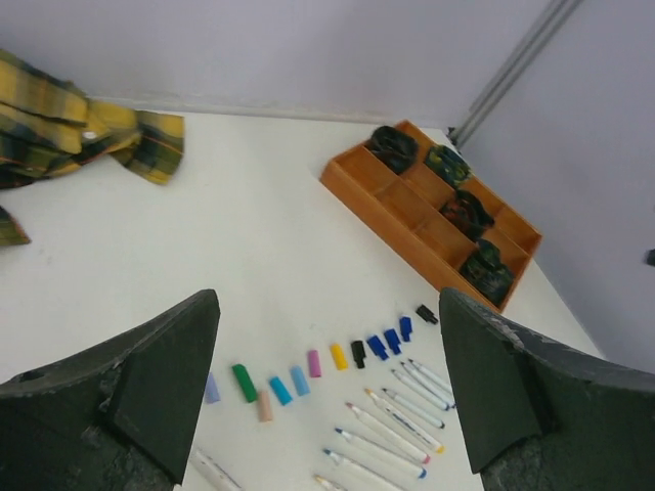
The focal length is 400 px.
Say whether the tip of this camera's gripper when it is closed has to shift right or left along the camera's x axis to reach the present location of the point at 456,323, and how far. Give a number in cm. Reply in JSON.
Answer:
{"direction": "right", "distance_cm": 4.1}

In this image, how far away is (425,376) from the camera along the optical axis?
1.684 ft

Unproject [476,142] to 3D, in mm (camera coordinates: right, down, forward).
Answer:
(336, -241, 937)

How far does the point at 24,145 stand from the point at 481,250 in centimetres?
59.3

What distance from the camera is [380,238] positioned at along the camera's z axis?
24.96 inches

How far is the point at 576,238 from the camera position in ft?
2.52

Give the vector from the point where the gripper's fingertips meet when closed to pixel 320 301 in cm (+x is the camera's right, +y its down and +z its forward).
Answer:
(-1.5, 5.4, 37.3)

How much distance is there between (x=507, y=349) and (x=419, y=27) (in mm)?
712

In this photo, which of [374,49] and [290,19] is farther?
[374,49]

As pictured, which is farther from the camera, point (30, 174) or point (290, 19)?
point (290, 19)

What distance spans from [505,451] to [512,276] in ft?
1.85

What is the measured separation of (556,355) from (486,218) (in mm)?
623

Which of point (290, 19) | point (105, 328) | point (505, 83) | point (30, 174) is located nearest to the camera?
point (105, 328)

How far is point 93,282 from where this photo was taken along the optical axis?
421 millimetres

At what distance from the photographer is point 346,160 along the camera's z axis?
2.153 ft

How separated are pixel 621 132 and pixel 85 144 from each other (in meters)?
0.84

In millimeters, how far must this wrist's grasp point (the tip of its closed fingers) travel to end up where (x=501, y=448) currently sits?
75

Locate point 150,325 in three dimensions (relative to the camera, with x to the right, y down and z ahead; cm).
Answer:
(-4.9, 2.2, 10.6)

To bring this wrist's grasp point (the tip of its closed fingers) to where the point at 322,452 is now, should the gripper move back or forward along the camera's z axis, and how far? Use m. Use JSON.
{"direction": "forward", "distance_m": 0.264}

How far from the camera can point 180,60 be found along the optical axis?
0.56 m

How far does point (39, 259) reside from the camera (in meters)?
0.41

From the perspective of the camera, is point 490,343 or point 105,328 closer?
point 490,343

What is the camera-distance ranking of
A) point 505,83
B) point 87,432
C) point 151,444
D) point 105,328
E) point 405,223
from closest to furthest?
point 87,432, point 151,444, point 105,328, point 405,223, point 505,83

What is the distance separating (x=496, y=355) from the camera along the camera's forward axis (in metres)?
0.10

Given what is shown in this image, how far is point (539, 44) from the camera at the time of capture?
77.5 cm

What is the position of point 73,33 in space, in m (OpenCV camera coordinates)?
(-0.316, -0.257, 0.478)

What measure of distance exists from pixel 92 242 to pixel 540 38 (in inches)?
33.42
